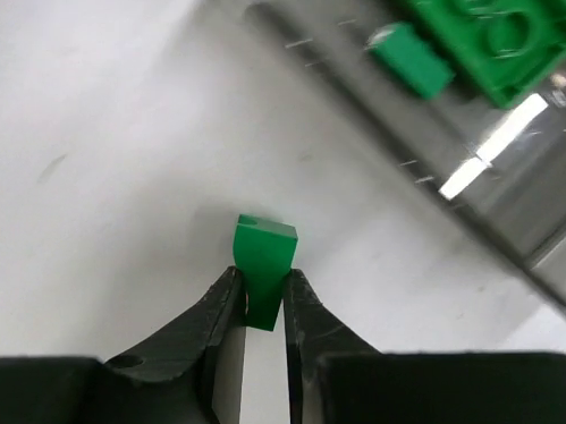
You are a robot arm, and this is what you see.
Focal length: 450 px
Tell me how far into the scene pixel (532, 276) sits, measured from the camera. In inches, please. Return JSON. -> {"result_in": 6.6}
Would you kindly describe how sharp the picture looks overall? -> Somewhat blurry and soft.
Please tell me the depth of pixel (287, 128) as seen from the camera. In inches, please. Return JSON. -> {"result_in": 5.7}
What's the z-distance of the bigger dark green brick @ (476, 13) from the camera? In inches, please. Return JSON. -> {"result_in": 4.9}
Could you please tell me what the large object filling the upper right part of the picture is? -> It is a grey bin with green pieces inside.
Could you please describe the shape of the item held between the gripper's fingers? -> It is a small rectangular block.
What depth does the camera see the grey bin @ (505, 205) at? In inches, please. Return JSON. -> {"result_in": 6.2}
